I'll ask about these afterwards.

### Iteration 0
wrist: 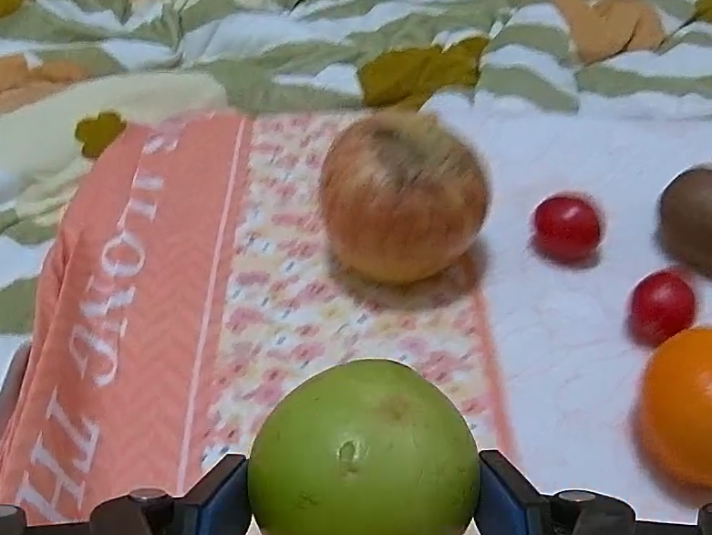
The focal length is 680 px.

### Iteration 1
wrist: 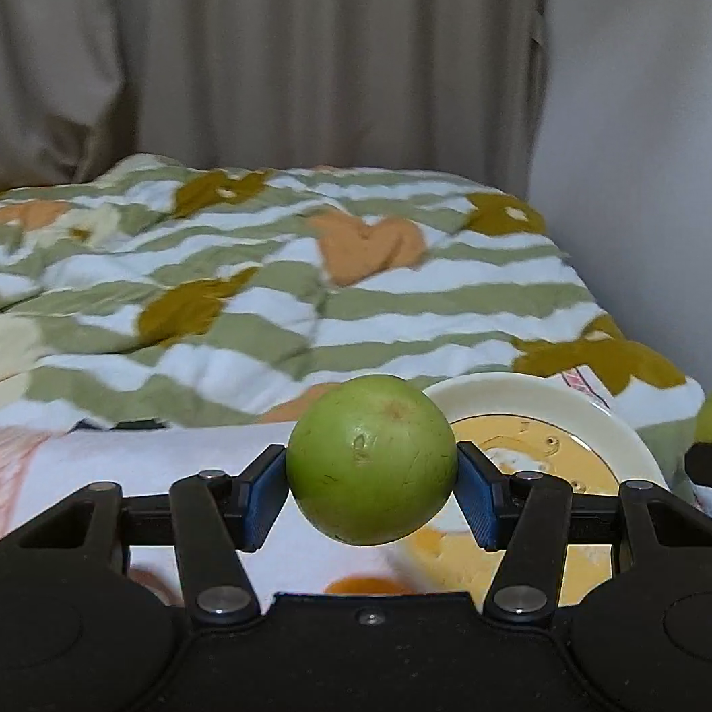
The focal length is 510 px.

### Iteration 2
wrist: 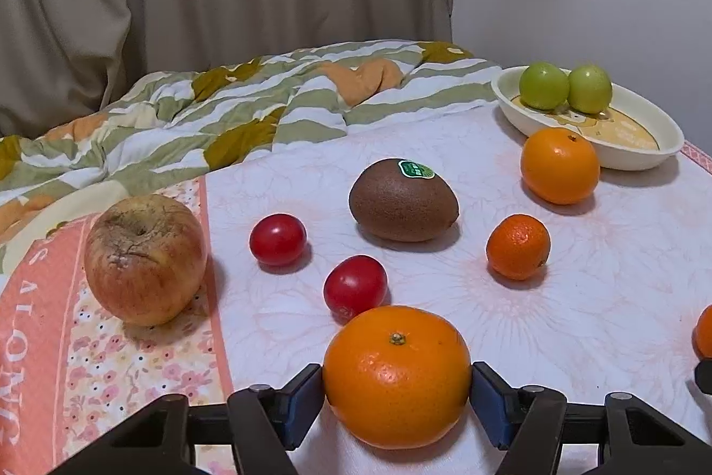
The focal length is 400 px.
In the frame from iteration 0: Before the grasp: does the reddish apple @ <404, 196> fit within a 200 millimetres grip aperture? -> yes
